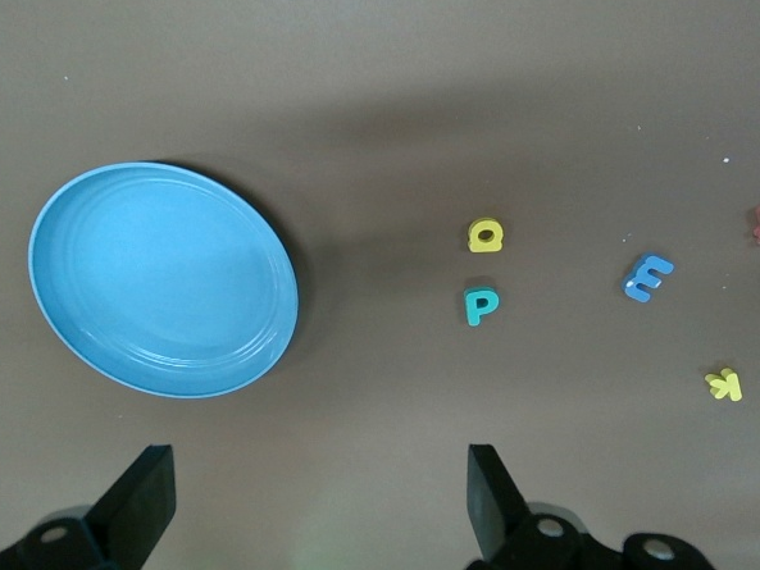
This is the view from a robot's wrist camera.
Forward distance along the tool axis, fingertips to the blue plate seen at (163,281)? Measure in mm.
about 223 mm

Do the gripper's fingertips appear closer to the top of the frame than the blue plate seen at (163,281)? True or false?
false

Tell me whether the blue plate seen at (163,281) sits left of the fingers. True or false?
true

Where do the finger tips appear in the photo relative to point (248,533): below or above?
above

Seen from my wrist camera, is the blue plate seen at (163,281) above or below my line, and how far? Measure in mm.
33 mm up

